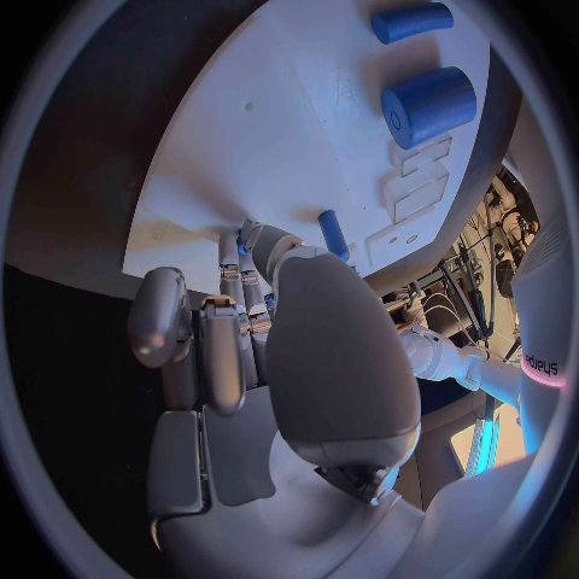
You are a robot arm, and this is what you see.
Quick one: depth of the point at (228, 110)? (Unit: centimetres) About 6.2 cm
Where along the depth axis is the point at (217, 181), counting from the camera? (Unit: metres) About 0.095 m
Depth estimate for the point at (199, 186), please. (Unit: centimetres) About 9.2 cm
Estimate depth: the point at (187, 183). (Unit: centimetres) About 8.7 cm
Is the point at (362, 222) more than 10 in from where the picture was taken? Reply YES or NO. NO
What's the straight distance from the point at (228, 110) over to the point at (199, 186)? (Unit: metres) About 0.045 m
